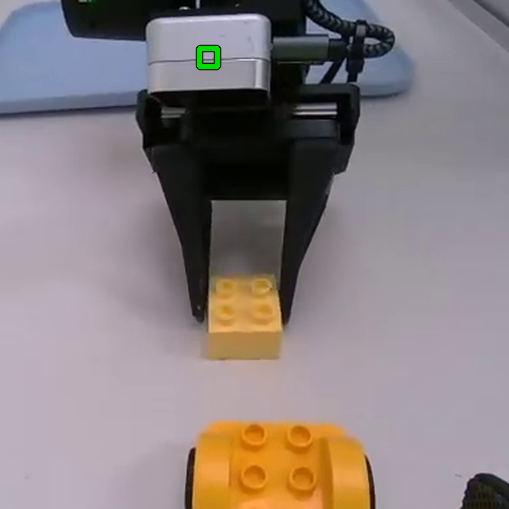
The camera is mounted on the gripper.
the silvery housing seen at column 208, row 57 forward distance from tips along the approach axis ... 12.2 cm
